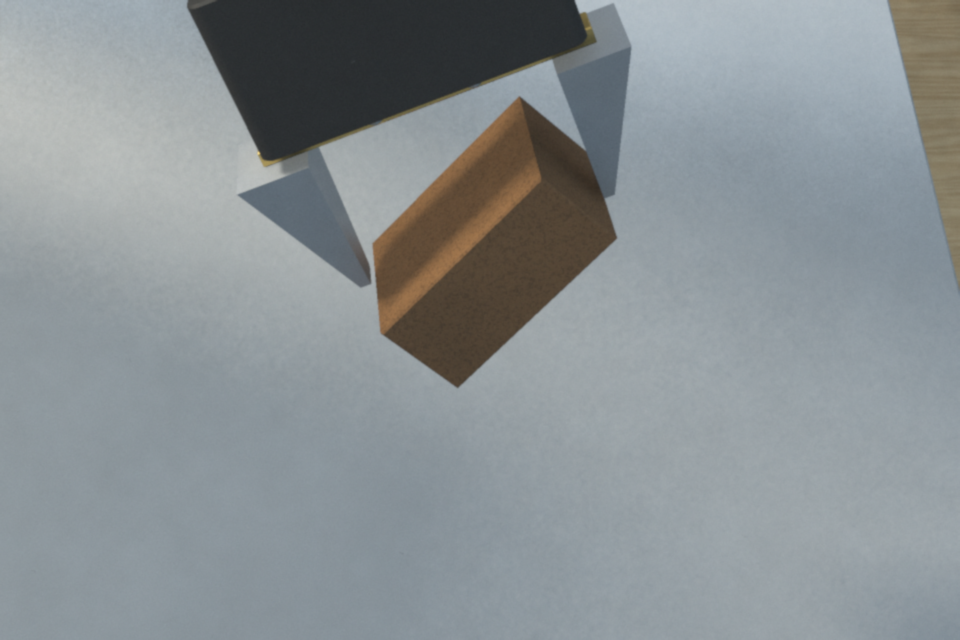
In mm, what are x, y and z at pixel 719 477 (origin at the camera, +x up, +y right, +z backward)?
(-70, 106, -784)

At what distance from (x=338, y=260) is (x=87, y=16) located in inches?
12.26

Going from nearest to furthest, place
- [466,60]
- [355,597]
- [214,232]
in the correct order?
[466,60] → [355,597] → [214,232]

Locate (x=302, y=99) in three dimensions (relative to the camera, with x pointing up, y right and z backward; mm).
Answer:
(69, -56, -557)

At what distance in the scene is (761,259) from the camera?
2.750 feet

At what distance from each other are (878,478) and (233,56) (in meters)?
0.387

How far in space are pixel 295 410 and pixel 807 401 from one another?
0.233 meters

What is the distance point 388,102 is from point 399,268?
0.072 metres

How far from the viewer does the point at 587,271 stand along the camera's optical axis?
0.822 meters

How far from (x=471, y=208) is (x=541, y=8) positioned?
0.077 m

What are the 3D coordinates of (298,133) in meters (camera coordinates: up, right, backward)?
(0.059, -0.058, -0.563)

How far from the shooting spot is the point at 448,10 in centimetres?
54.5

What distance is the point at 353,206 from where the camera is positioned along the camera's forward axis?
0.820 m

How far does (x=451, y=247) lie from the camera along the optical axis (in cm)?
58.7

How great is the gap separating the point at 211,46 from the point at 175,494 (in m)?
0.259

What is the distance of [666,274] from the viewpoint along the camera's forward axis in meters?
0.827

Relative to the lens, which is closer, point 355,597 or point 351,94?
point 351,94

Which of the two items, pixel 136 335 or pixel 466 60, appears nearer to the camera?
pixel 466 60

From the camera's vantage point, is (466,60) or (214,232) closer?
(466,60)

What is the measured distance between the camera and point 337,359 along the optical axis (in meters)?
0.784

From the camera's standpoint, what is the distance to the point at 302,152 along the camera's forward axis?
0.579 meters

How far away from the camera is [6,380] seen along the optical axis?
75.7 centimetres

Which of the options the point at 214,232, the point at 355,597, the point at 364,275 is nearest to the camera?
the point at 364,275
